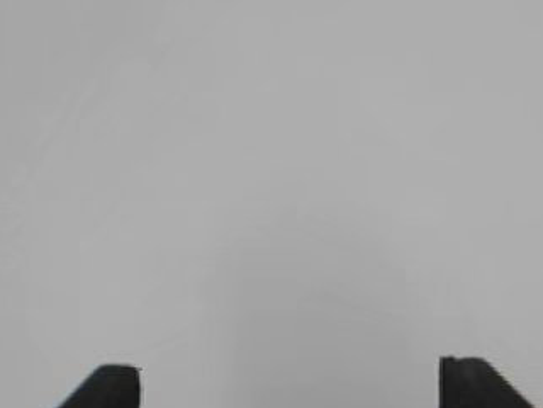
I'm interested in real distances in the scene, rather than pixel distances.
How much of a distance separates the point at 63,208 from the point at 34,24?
6.30 inches

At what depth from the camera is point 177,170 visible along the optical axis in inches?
18.83

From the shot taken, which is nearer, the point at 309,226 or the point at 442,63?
the point at 309,226

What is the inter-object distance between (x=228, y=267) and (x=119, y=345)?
0.069 meters

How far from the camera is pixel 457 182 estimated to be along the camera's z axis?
47.3cm

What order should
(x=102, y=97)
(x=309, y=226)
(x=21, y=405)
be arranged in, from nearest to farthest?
(x=21, y=405) → (x=309, y=226) → (x=102, y=97)

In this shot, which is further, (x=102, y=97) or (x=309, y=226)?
(x=102, y=97)

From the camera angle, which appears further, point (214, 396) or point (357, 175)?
point (357, 175)

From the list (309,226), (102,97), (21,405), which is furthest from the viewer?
(102,97)

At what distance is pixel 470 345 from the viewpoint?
15.94 inches

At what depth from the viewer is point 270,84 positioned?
526mm

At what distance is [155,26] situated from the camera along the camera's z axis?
1.837 feet

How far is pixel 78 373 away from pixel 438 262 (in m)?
0.191

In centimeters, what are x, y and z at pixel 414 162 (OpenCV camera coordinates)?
(8.3, -2.4, 48.3)

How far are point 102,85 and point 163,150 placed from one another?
68 millimetres

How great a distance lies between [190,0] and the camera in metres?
0.578

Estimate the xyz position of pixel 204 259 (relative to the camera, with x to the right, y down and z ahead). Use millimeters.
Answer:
(-35, 29, 438)

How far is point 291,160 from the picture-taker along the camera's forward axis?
48.4cm

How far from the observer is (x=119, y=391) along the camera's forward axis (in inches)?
4.13

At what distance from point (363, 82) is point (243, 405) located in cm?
23.4

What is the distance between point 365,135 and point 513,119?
0.092 meters

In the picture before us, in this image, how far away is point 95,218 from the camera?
1.493ft

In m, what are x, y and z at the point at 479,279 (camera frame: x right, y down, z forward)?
(0.109, 0.039, 0.430)
